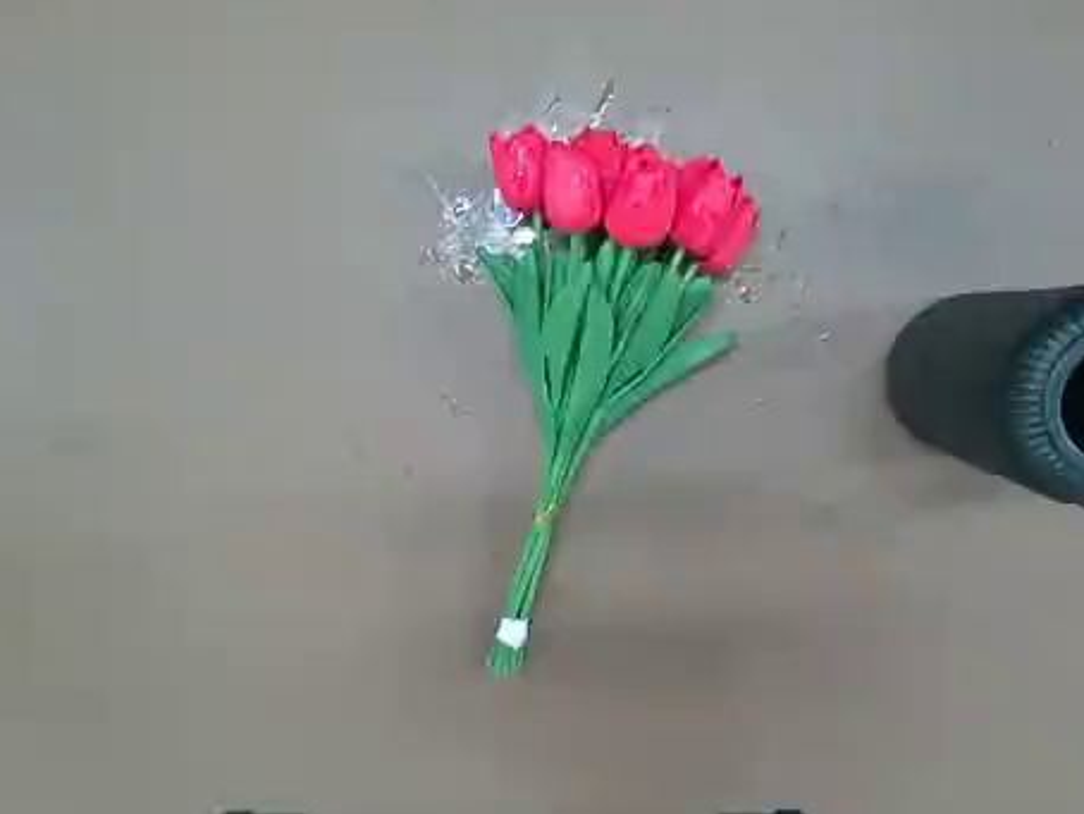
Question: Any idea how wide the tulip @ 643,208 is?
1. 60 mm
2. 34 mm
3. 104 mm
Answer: 2. 34 mm

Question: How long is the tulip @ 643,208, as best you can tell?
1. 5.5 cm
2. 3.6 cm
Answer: 1. 5.5 cm

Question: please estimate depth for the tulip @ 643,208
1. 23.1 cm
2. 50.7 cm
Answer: 2. 50.7 cm

